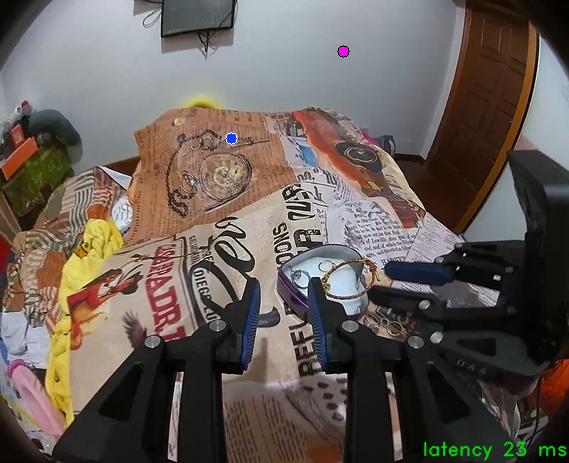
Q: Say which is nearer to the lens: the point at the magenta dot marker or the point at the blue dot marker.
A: the point at the blue dot marker
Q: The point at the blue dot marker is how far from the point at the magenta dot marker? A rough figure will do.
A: 119cm
